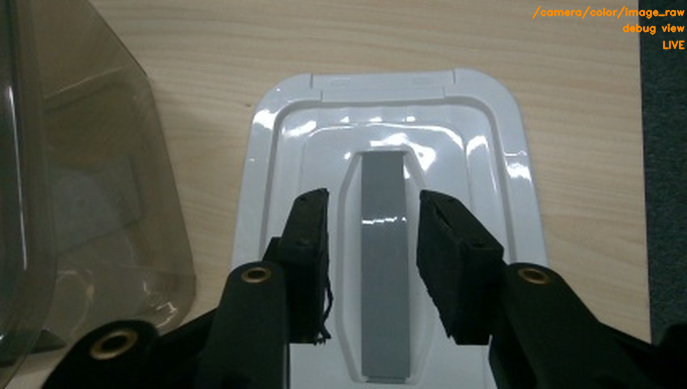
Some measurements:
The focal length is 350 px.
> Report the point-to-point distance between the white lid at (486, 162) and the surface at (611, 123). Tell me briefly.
Roughly 85 millimetres.
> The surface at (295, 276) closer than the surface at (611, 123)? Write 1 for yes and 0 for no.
1
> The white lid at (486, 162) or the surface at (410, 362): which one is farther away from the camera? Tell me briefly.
The white lid at (486, 162) is the more distant one.
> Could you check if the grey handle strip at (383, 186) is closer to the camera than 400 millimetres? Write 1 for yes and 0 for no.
1
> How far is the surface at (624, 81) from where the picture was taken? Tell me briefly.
224 millimetres or so.
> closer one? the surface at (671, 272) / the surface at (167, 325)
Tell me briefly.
That's the surface at (167, 325).
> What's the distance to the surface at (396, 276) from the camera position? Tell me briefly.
I'd say 178 millimetres.
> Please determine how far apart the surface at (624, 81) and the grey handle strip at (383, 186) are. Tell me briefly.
It's about 175 millimetres.
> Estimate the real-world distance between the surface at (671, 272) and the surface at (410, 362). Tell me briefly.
Approximately 841 millimetres.
